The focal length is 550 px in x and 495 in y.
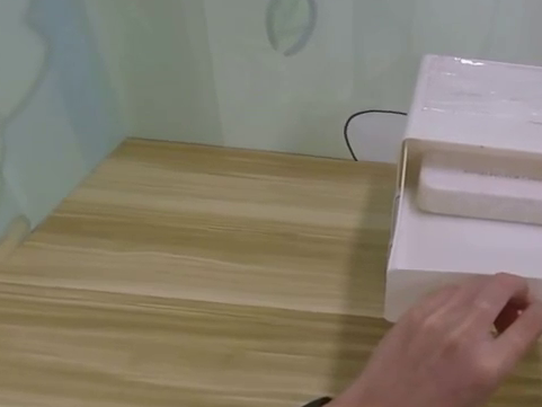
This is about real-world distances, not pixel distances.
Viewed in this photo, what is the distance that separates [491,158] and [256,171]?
14.61 inches

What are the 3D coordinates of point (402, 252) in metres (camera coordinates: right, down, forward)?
(0.110, 0.047, 0.459)

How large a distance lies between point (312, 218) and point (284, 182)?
0.076 meters

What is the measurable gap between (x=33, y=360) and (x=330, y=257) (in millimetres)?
297

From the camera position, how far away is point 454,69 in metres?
0.577

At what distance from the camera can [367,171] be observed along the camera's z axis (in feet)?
2.454

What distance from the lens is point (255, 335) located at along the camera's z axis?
57.1 centimetres

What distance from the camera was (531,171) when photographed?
1.508 ft

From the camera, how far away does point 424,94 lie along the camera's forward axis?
21.22 inches

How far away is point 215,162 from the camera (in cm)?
78.8

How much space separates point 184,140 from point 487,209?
508mm

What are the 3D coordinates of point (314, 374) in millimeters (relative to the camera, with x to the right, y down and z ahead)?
(42, 176, 529)

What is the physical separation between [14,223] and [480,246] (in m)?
0.509

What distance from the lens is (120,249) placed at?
687 mm

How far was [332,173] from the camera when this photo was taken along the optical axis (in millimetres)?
752

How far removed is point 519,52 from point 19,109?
0.572 m

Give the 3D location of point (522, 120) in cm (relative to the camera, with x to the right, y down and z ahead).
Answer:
(23.7, -8.8, 48.6)

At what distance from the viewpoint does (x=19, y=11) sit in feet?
2.060
